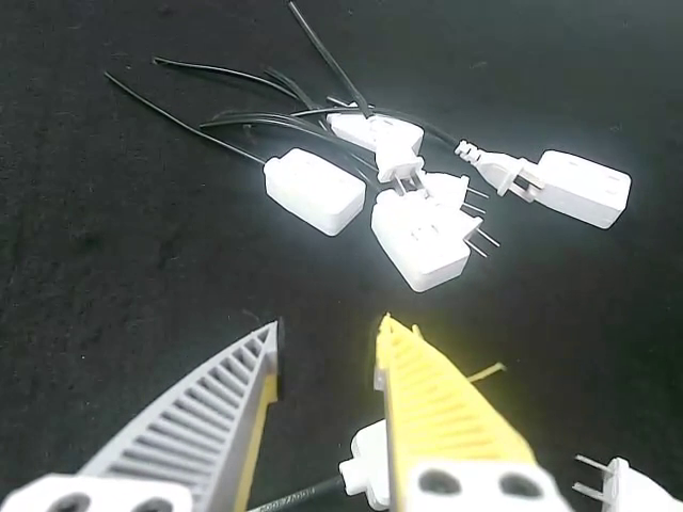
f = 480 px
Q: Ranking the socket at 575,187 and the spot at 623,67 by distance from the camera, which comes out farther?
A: The spot at 623,67 is deeper.
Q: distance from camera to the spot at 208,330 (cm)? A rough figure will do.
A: Roughly 22 centimeters.
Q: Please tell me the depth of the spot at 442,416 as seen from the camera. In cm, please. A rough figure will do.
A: 8 centimeters.
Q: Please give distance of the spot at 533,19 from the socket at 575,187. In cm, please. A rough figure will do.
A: Somewhere around 20 centimeters.
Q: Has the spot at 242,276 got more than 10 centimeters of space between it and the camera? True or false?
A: True.
